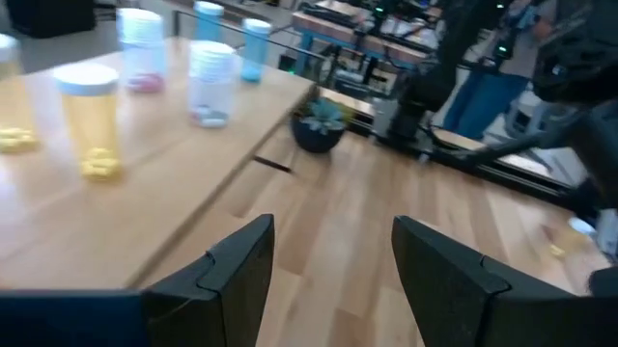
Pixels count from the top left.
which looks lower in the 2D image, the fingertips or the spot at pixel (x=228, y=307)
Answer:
the spot at pixel (x=228, y=307)
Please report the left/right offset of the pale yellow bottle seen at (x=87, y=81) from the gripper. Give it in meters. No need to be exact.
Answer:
0.12 m left
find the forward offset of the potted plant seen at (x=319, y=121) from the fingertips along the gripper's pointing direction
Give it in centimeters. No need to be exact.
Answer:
around 39 cm
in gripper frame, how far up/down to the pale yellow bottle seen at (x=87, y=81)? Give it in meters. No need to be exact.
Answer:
0.05 m up
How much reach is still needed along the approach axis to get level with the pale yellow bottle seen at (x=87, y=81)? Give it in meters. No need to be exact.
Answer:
around 0.06 m
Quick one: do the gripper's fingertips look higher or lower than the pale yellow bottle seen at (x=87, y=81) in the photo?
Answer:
lower
